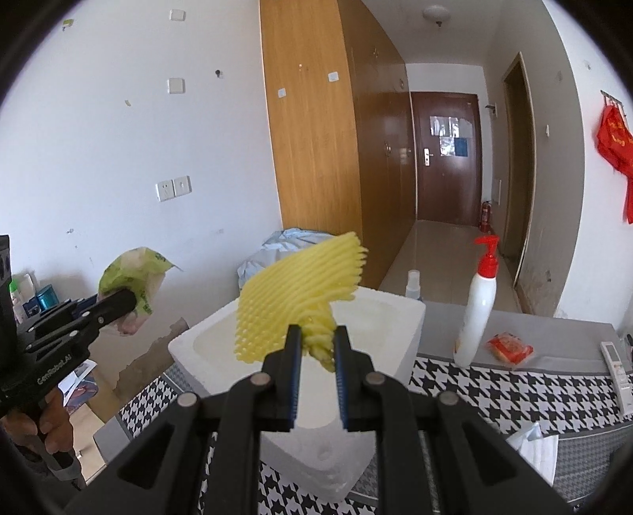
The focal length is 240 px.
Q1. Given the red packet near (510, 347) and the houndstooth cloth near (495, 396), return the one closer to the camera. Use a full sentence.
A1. Of the red packet near (510, 347) and the houndstooth cloth near (495, 396), the camera is closer to the houndstooth cloth.

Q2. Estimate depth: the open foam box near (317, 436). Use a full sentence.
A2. The image puts the open foam box near (317, 436) at a depth of 11 cm.

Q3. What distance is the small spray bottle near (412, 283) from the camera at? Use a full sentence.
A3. From the lens, the small spray bottle near (412, 283) is about 33 cm away.

